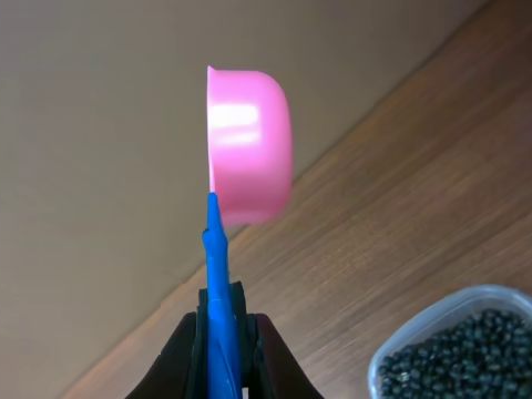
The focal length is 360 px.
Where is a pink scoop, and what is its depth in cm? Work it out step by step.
Location: (249, 144)
Opposite edges: (249, 71), (249, 223)
Span in pixels = 223 - 71 = 152 px
Actual span: about 6.3 cm
Distance = focal length * actual span / span in pixels = 360 * 6.3 / 152 = 14.9 cm
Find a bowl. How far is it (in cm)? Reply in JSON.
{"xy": [479, 298], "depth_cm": 31.3}
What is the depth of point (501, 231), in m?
0.378
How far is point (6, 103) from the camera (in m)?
0.373
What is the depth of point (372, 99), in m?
0.545
